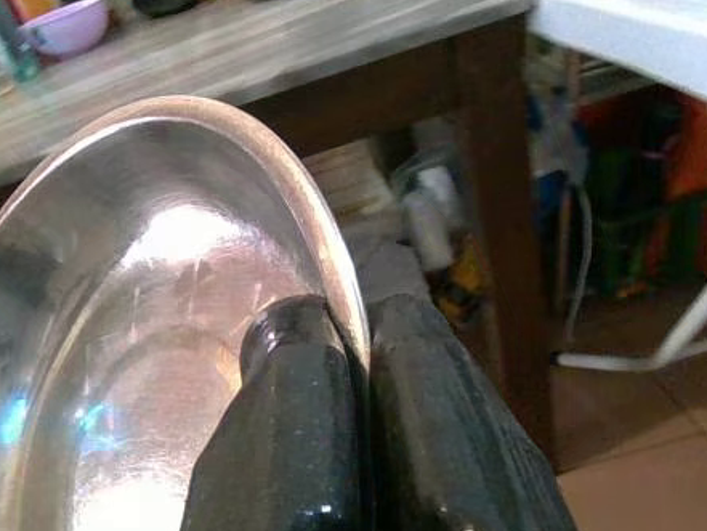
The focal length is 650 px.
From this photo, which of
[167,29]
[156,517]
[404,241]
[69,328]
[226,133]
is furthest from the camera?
[404,241]

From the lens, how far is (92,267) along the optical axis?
17.7 cm

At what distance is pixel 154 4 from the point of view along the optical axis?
1.045 meters

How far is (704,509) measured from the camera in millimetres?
914

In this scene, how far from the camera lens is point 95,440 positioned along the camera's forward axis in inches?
6.72

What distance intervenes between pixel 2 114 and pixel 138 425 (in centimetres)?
74.9

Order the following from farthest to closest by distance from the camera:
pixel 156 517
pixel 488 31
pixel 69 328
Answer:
pixel 488 31
pixel 69 328
pixel 156 517

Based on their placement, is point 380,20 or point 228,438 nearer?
point 228,438

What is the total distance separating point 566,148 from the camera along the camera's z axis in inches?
39.64

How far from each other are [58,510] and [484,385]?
146 mm

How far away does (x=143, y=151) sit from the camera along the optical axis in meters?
0.147

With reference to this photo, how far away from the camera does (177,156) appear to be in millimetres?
143

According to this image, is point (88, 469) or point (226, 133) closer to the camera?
point (226, 133)

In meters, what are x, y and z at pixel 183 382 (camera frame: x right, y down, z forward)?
(-0.042, 0.029, 0.155)

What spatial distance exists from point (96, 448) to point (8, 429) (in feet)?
0.105

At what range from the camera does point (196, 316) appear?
0.517 ft

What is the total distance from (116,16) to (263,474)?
121.3 centimetres

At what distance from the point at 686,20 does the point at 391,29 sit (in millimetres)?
244

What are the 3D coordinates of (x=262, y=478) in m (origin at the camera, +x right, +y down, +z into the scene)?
(-0.009, 0.020, 0.060)

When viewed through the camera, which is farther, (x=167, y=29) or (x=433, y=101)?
(x=167, y=29)

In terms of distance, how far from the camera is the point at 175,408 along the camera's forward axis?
15.4 cm

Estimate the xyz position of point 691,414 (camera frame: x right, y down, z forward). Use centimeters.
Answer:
(51.7, 23.1, 103.6)

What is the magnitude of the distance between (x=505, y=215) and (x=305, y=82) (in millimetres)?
278
